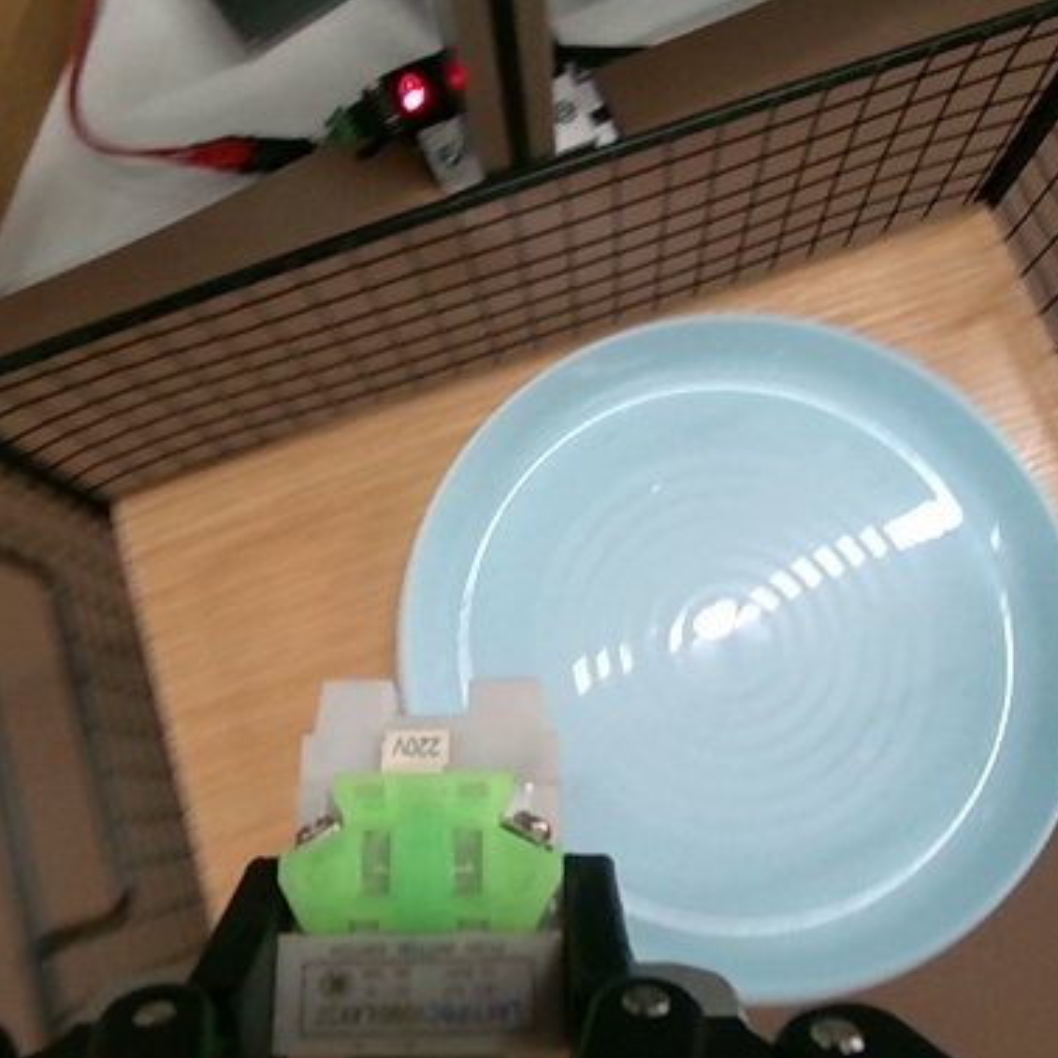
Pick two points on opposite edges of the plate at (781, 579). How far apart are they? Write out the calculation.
True span ≈ 18.3 cm
Edge pixels: (529, 385), (1003, 894)
Apparent span = sqrt((1003 - 529)^2 + (894 - 385)^2) = 696 px
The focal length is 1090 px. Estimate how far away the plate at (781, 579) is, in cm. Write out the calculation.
Distance = focal length * true span / apparent span = 1090 * 18.3 / 696 = 28.7 cm
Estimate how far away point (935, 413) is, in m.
0.298
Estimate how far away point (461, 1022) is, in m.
0.137
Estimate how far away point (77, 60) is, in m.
0.553
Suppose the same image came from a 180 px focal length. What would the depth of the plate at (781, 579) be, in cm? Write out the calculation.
Distance = focal length * true span / apparent span = 180 * 18.3 / 696 = 4.7 cm
